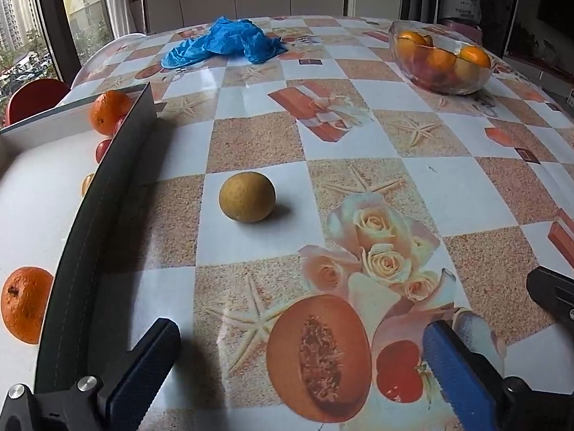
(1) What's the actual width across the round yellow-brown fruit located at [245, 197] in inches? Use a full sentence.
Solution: The width of the round yellow-brown fruit located at [245, 197] is 1.1 inches.
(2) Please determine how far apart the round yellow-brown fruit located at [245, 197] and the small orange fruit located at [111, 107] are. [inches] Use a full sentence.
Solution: Between the round yellow-brown fruit located at [245, 197] and the small orange fruit located at [111, 107], the distance is 6.1 inches.
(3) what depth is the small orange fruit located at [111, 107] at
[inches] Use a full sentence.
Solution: Measured from the camera, the small orange fruit located at [111, 107] is 7.0 inches away.
